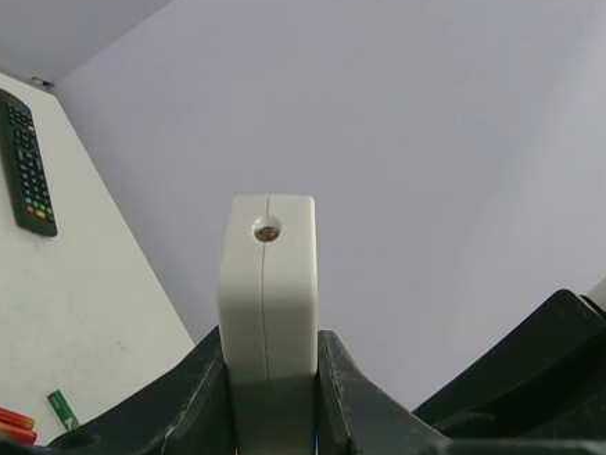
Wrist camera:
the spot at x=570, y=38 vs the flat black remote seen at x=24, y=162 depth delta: 14.3cm
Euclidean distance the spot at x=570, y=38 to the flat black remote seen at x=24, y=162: 68.8cm
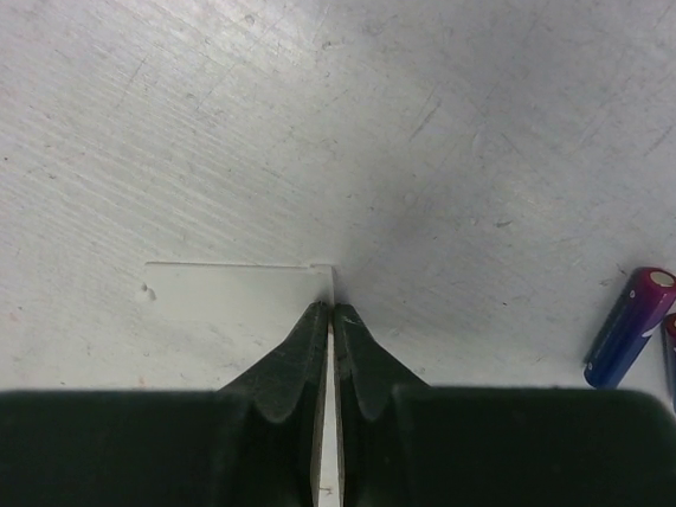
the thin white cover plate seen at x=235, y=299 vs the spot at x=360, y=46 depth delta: 5.2cm
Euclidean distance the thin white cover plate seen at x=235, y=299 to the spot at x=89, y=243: 4.8cm
